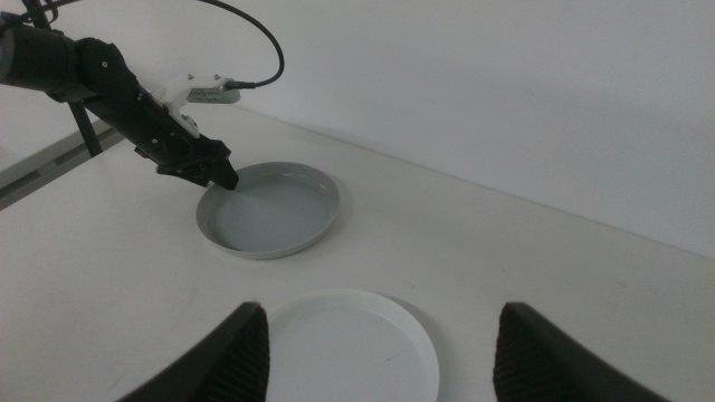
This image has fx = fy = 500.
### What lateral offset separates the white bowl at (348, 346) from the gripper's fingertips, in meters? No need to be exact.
The left/right gap between the gripper fingers and the white bowl at (348, 346) measures 0.02 m to the left.

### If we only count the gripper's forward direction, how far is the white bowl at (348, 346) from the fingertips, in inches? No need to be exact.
Along the gripper's pointing direction, the white bowl at (348, 346) lies ahead of the fingertips by 13 in.

